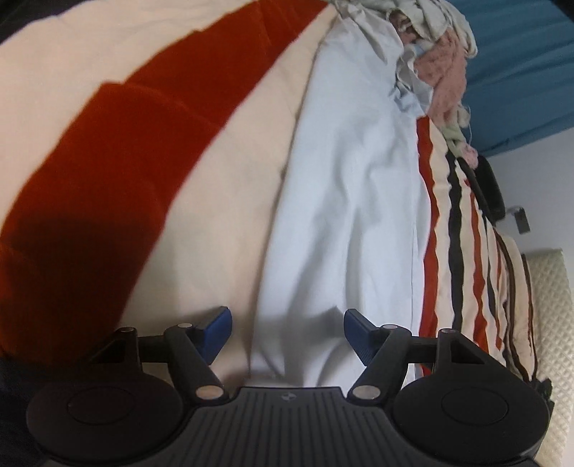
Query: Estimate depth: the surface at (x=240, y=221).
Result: Roughly 160 mm
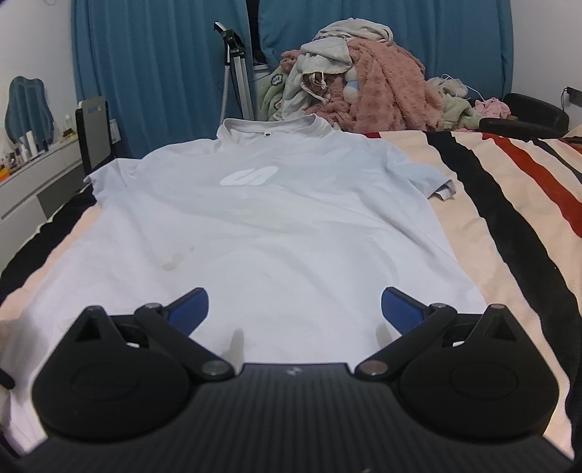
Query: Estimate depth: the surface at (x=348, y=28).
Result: Roughly 1032 mm
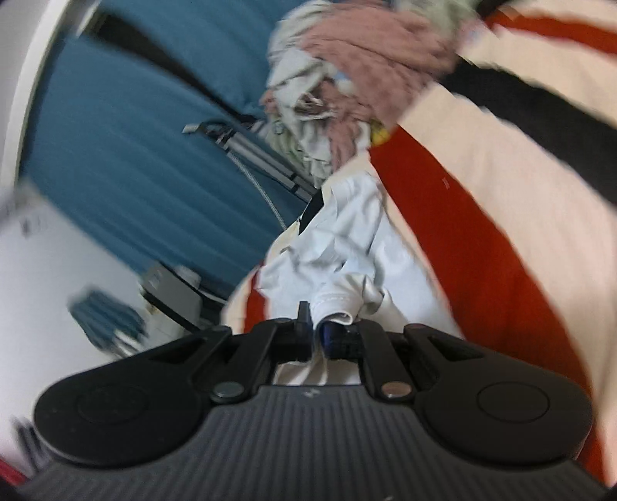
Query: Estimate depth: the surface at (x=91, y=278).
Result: Roughly 1557 mm
